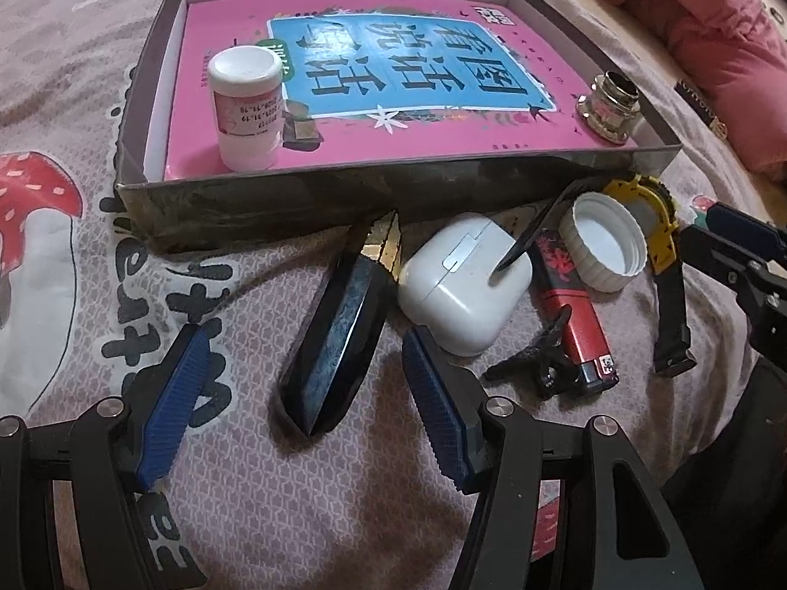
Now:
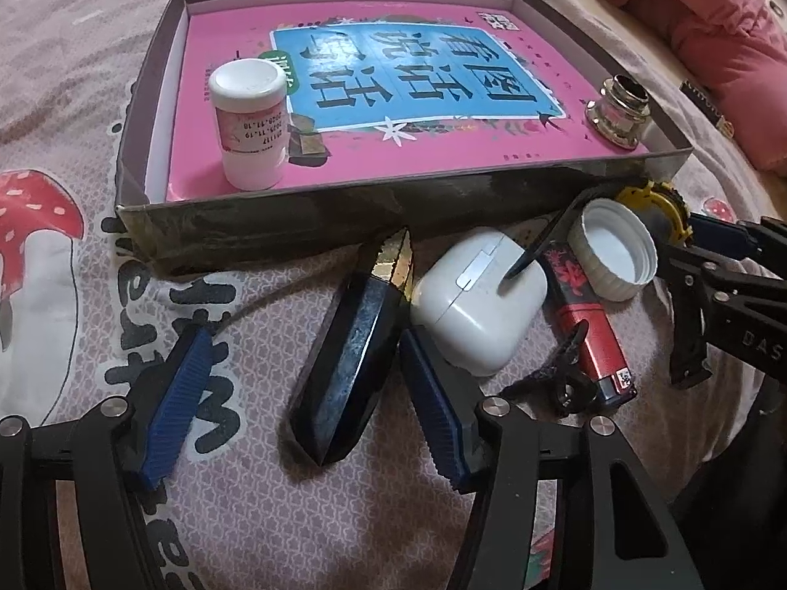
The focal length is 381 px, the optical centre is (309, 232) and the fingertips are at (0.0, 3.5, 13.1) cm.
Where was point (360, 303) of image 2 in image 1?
[349, 280]
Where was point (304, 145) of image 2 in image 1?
[298, 130]
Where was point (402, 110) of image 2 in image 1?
[395, 99]
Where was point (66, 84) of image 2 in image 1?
[66, 68]
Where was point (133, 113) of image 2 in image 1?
[132, 97]
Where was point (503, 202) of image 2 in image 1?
[491, 189]
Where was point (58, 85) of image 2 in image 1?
[57, 69]
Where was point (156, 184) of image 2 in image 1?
[154, 165]
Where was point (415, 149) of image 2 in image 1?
[405, 137]
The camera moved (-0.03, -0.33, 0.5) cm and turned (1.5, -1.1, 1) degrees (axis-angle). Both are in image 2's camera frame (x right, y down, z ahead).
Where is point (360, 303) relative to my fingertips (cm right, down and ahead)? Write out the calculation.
Same point in image 1: (349, 280)
Lens distortion: too large to triangulate
Estimated depth ≈ 11.5 cm
Right of the camera = (x − centre x) × depth / focal length = (360 − 309) × 11.5 / 381 = 1.5 cm
Down from the camera = (y − centre y) × depth / focal length = (303 − 232) × 11.5 / 381 = 2.1 cm
From the fingertips = (right, down, depth) − fingertips = (1.5, 2.1, 11.5) − (0.0, 3.5, 13.1) = (1.5, -1.4, -1.6) cm
Between the fingers? maybe
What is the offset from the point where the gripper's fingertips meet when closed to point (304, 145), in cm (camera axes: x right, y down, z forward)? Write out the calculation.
Same point in image 1: (298, 130)
Lens distortion: small
Without the rotation = (298, 130) rotated by (-1.5, 1.1, -1) degrees = (304, 141)
Disparity in y = 141 − 145 = -4 px, too small to triangulate
Estimated depth ≈ 16.6 cm
Right of the camera = (x − centre x) × depth / focal length = (304 − 309) × 16.6 / 381 = -0.2 cm
Down from the camera = (y − centre y) × depth / focal length = (145 − 232) × 16.6 / 381 = -3.8 cm
From the fingertips = (right, down, depth) − fingertips = (-0.2, -3.8, 16.6) − (0.0, 3.5, 13.1) = (-0.2, -7.3, 3.5) cm
Between the fingers? no
